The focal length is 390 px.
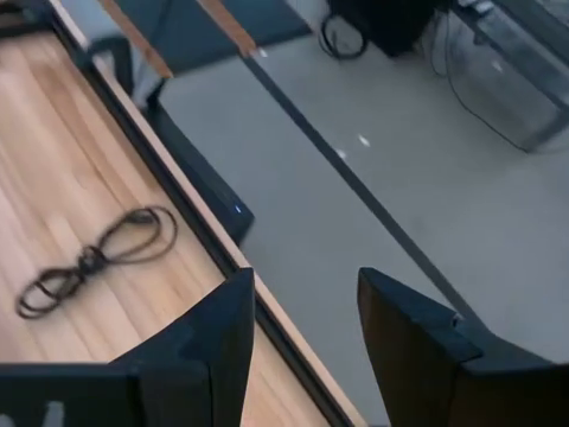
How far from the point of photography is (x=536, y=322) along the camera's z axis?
175.4 centimetres

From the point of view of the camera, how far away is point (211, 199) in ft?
3.35

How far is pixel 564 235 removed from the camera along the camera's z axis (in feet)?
6.88

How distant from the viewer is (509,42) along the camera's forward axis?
2614 millimetres

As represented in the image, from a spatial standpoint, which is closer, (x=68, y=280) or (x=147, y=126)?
(x=68, y=280)

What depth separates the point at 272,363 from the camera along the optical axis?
49.8cm

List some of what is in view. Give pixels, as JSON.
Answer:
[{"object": "looped cable", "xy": [94, 254]}]

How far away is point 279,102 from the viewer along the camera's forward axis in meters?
1.94

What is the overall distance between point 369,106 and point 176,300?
1.87 meters

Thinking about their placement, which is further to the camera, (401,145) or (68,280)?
(401,145)

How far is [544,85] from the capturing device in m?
2.59

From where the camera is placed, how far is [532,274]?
6.204 feet

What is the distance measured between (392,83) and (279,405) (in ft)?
7.10

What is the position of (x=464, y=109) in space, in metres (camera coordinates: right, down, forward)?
(1.084, -0.626, 2.368)

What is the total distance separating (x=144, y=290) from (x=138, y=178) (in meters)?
0.17

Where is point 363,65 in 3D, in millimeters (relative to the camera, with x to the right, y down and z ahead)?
(461, -865, 2291)

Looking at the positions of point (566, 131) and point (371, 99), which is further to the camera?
point (566, 131)

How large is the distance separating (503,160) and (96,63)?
2252 mm
